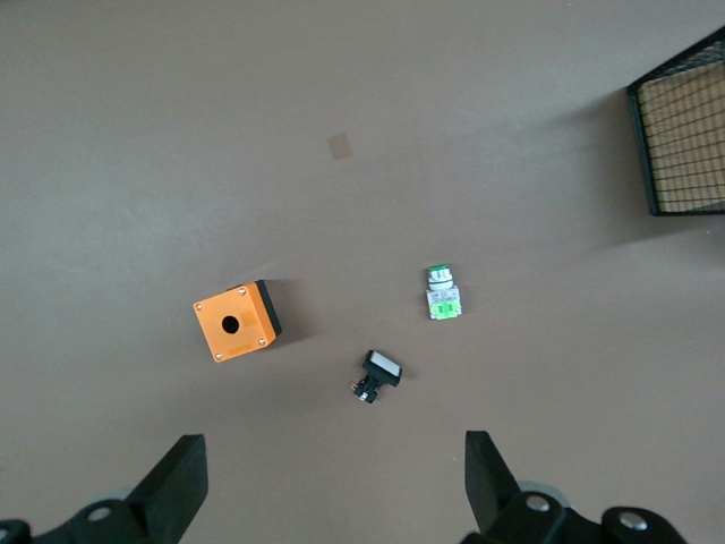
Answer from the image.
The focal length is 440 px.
1. Before the grasp: does the orange box fit within a 4 cm grip aperture? Answer yes or no.
No.
